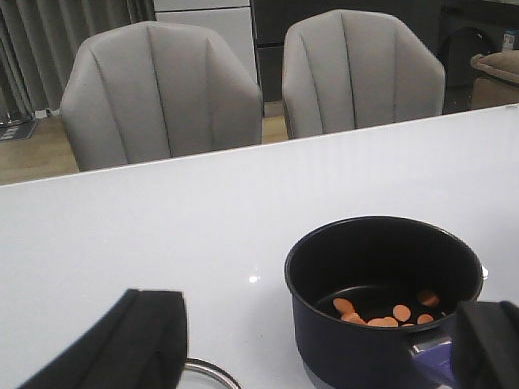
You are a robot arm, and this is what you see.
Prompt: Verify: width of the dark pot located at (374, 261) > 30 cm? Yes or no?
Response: No

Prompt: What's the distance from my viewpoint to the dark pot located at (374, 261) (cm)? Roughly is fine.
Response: That's 52 cm.

